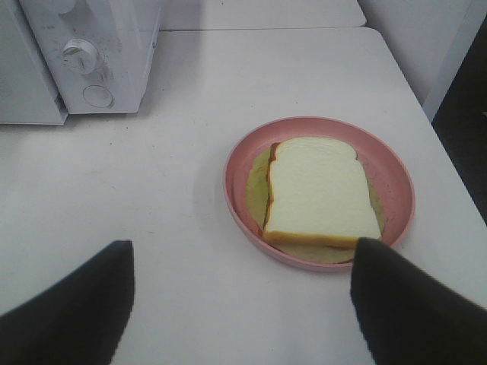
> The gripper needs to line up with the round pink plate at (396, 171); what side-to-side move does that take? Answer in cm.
right: 18.2 centimeters
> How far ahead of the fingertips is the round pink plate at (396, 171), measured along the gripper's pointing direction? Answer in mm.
305 millimeters
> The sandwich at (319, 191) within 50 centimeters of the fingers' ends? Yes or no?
yes
